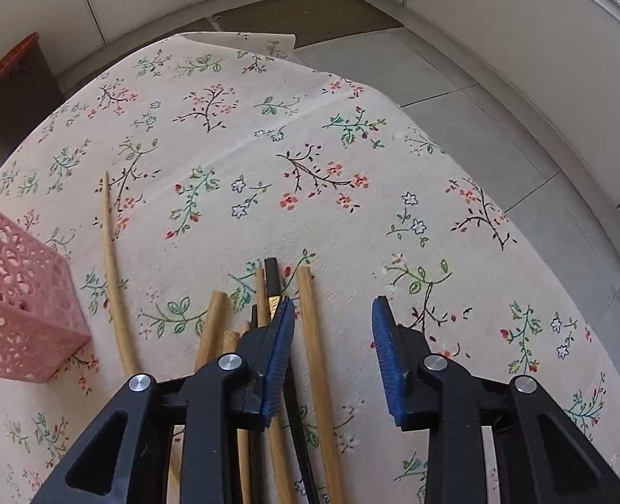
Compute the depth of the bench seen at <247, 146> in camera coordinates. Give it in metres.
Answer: roughly 0.193 m
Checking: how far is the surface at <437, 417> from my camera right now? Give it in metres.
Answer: roughly 0.060 m
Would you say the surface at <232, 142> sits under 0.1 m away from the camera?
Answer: no
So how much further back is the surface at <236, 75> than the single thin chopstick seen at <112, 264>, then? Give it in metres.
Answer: roughly 0.062 m
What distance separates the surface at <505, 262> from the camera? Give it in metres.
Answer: roughly 0.154 m
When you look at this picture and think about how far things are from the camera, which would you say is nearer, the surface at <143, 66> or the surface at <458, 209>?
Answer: the surface at <458, 209>
